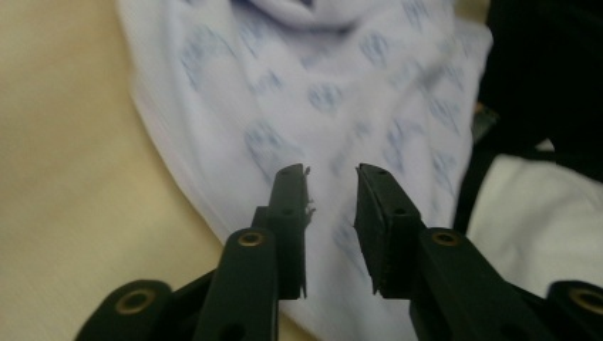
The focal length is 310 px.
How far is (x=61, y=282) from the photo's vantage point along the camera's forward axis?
0.095 metres

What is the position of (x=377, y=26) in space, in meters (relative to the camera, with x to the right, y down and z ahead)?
(0.047, -0.087, 0.185)

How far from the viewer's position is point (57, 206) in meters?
0.104

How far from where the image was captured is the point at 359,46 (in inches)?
7.08

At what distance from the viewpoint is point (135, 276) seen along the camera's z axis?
103mm

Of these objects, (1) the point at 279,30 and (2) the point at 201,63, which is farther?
(1) the point at 279,30

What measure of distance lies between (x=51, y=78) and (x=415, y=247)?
0.150m

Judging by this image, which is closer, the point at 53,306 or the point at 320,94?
the point at 53,306

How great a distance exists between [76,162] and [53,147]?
1.0cm

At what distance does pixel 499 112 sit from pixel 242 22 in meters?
0.428

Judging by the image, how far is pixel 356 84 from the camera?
17.0cm

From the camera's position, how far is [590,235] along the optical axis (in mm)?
224

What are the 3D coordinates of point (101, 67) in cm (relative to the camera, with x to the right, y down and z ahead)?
(-8.8, -4.6, 13.6)

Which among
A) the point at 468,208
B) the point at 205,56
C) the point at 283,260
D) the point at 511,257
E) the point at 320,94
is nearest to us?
the point at 283,260

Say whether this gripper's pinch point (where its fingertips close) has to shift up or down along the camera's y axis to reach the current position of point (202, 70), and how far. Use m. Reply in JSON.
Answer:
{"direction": "up", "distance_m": 0.045}

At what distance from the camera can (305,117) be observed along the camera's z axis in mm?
146

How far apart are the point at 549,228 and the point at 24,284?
297 mm

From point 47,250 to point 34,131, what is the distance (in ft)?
0.152

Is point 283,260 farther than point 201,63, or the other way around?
point 201,63

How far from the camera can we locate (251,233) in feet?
0.231

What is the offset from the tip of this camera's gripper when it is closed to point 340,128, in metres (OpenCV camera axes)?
(0.009, -0.027, 0.038)

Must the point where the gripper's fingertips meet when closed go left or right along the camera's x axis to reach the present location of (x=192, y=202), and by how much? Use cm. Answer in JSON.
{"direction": "left", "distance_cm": 4.5}

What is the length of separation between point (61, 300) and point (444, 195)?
0.170 m

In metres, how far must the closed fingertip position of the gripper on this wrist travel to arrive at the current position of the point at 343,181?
0.020

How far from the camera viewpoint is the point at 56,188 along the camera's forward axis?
107 mm

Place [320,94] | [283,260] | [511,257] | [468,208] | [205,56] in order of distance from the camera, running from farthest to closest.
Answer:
[468,208]
[511,257]
[320,94]
[205,56]
[283,260]

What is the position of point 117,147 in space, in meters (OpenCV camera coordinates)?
(-0.073, -0.009, 0.122)
